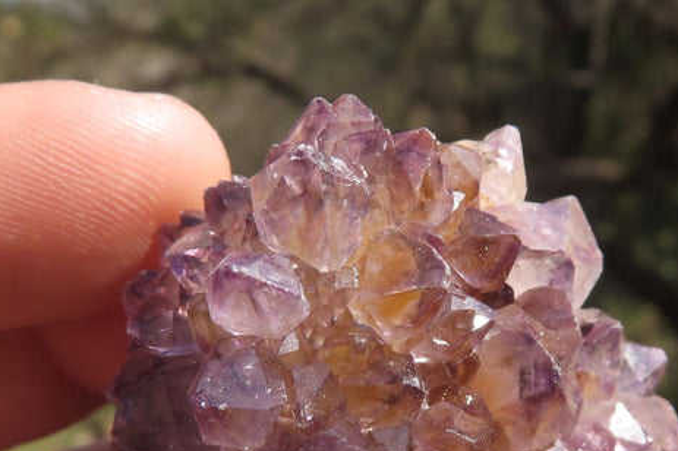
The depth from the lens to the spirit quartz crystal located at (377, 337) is 9.2 centimetres.
